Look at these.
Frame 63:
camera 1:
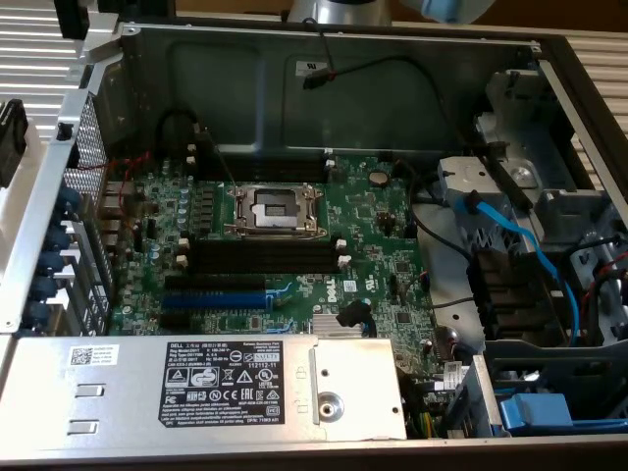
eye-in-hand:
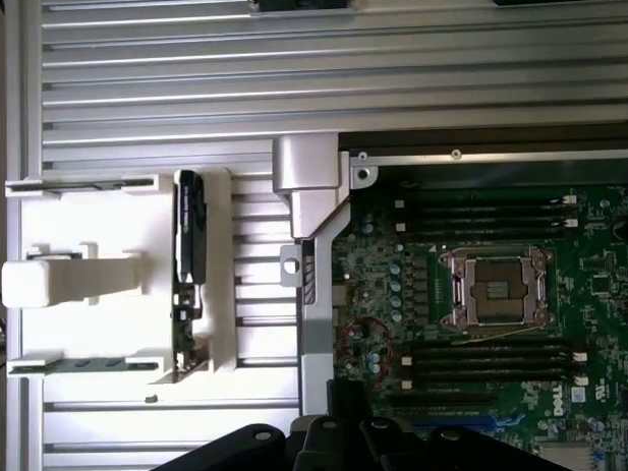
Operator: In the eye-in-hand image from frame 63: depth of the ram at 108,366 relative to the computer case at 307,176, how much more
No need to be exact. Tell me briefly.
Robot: Looks like 15 centimeters.
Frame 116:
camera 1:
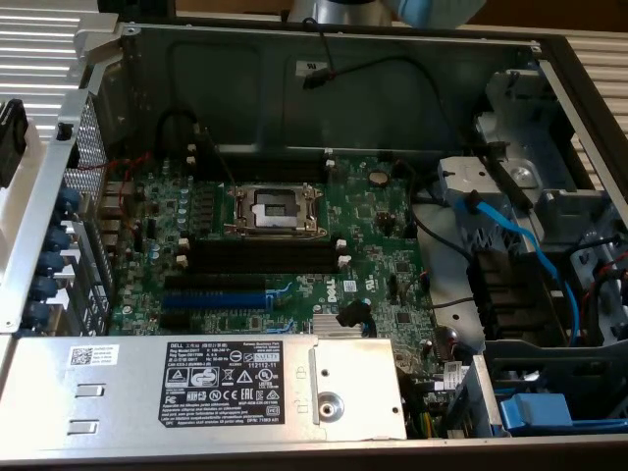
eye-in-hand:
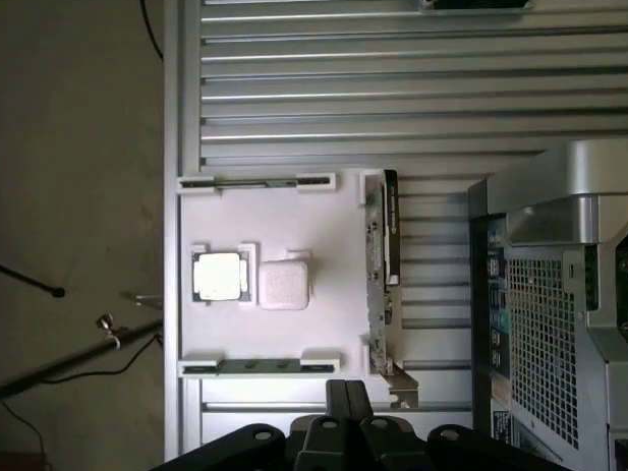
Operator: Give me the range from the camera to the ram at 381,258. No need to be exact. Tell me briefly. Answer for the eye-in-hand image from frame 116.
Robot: Roughly 30 centimeters.
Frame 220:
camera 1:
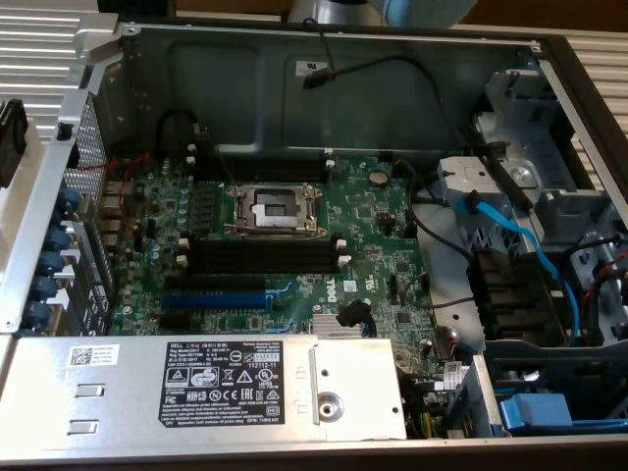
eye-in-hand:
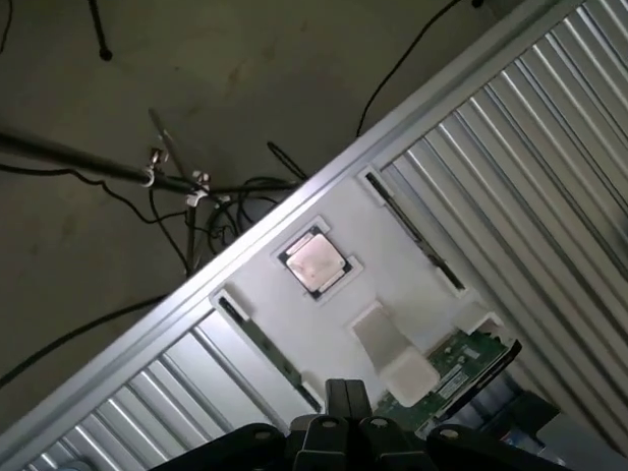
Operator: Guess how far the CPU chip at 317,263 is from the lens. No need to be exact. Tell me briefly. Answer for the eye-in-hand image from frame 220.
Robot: Around 36 centimeters.
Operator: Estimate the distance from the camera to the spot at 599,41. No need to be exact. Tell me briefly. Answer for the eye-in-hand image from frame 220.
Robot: Around 39 centimeters.
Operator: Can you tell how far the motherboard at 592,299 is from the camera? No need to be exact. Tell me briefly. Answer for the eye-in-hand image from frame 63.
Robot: About 35 centimeters.
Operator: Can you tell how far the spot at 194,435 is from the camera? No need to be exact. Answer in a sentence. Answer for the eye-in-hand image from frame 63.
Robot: It's roughly 38 centimeters from the lens.
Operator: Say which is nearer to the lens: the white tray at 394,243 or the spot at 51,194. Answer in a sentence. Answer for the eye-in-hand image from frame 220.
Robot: It's the white tray at 394,243.
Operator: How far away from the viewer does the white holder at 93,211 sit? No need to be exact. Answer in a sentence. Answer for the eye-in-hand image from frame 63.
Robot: It's 39 centimeters away.
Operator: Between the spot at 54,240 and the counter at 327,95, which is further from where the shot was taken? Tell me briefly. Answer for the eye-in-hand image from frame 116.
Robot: The spot at 54,240.
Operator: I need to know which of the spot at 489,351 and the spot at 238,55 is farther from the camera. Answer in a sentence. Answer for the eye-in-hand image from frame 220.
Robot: The spot at 238,55 is the farther one.
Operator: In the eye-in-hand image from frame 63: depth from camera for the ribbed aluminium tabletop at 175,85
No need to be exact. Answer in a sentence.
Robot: It's roughly 40 centimeters from the lens.
